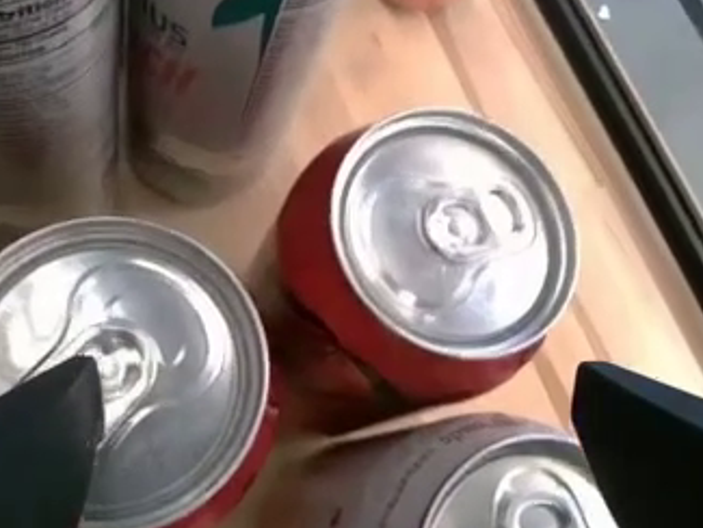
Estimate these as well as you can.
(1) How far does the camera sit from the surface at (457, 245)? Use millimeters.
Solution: Around 143 mm.
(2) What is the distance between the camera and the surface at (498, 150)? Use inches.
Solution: Around 6.1 in.
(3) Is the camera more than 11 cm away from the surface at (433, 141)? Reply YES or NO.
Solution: YES.
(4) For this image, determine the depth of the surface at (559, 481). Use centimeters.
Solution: Around 13.5 cm.
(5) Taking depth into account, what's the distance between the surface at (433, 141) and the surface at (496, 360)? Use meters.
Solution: Around 0.047 m.
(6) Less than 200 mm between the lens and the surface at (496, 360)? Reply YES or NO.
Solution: YES.
